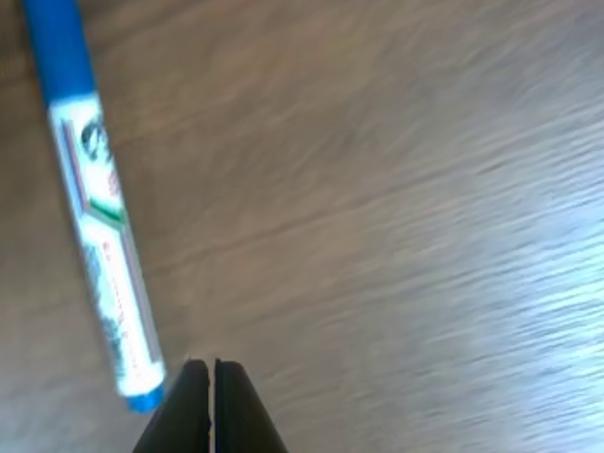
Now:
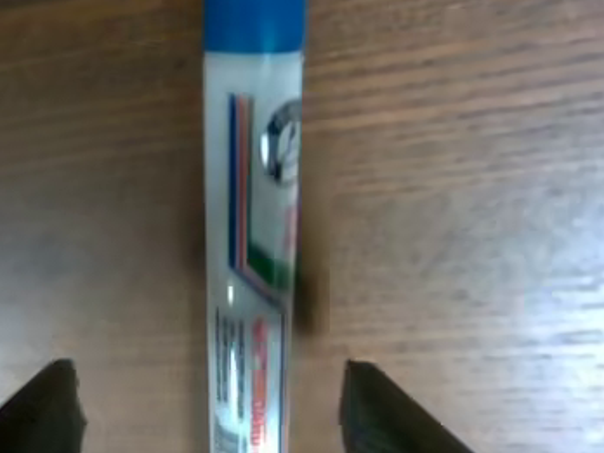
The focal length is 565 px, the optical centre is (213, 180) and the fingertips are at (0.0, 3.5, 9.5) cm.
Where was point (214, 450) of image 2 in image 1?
[107, 340]
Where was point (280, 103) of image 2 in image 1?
[87, 119]
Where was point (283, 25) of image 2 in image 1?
[80, 78]
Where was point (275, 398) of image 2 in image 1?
[124, 271]
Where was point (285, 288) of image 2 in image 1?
[116, 218]
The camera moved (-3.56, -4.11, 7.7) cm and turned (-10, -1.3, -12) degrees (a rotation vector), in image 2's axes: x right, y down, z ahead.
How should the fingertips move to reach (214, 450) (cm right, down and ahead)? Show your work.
Same point in image 1: (107, 340)
Lens distortion: small
Without the rotation = (107, 340) rotated by (10, 1.3, 12) degrees = (103, 215)
Parallax in y = 215 - 450 = -235 px
Pixels from centre = 215 - 180 = 35 px
Depth = (focal length * move down - pixels from centre * move ahead) / parallax = (565 * (-4.11) - 35 * 7.7) / (-235) = (-2322.15 - 269.5) / (-235) = -2591.65 / (-235) = 11.0 cm
Right of the camera = (x - centre x) * depth / focal length = (214 - 213) * 11.0 / 565 = 0.0 cm
Down from the camera = (y - centre y) * depth / focal length = (450 - 180) * 11.0 / 565 = 5.3 cm
From the fingertips = (right, down, depth) - fingertips = (0.0, 5.3, 11.0) - (0.0, 3.5, 9.5) = (0.0, 1.8, 1.5) cm
Between the fingers? no
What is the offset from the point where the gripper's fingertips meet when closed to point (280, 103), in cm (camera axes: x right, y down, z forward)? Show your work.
Same point in image 1: (87, 119)
Lens distortion: small
Without the rotation = (87, 119) rotated by (10, 1.3, 12) degrees = (122, -7)
Parallax in x = 122 - 280 = -158 px
Pixels from centre = 122 - 213 = -91 px
Depth = (focal length * move right - pixels from centre * move ahead) / parallax = (565 * (-3.56) - (-91) * 7.7) / (-158) = (-2011.4 - (-700.7)) / (-158) = -1310.7 / (-158) = 8.3 cm
Right of the camera = (x - centre x) * depth / focal length = (280 - 213) * 8.3 / 565 = 1.0 cm
Down from the camera = (y - centre y) * depth / focal length = (103 - 180) * 8.3 / 565 = -1.1 cm
From the fingertips = (right, down, depth) - fingertips = (1.0, -1.1, 8.3) - (0.0, 3.5, 9.5) = (1.0, -4.6, -1.2) cm
Between the fingers? no
